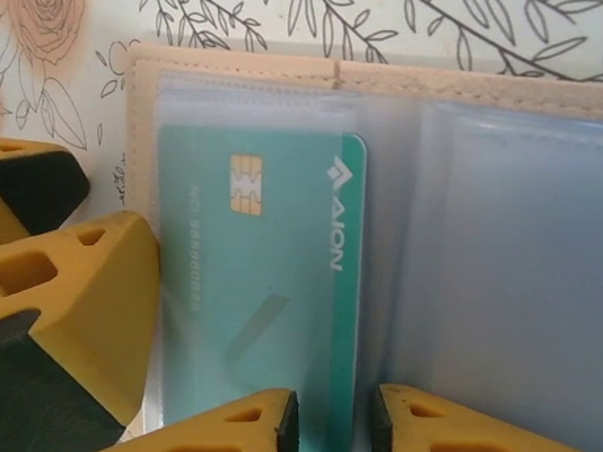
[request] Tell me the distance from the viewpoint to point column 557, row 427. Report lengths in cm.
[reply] Estimated at 7.5 centimeters.
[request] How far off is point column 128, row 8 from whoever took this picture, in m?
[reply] Maybe 0.124 meters.
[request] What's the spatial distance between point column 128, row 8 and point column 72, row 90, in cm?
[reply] They're about 3.3 centimeters apart.
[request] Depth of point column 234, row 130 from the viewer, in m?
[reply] About 0.102 meters.
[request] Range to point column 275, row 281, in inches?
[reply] About 3.9 inches.
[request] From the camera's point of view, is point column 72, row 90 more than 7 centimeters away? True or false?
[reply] true
